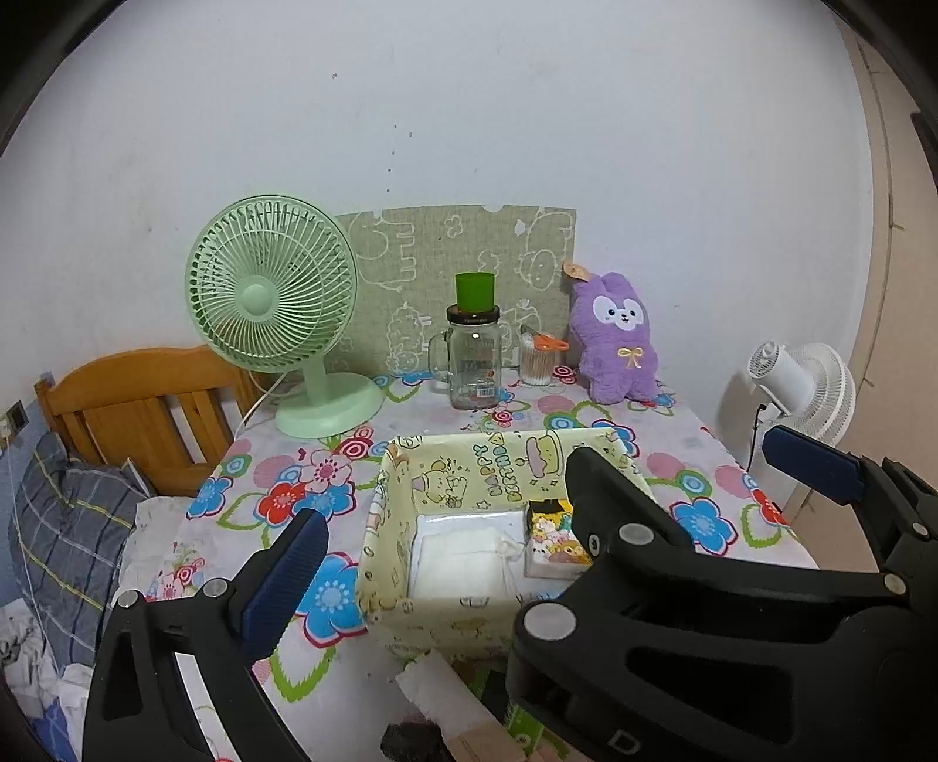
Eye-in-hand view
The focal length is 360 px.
- Would a gripper moving from the green lid to the green desk fan need to go leftward in the frame?
- Yes
- Would pushing the green lid to the left, as seen from the camera, move it toward the green desk fan?
- Yes
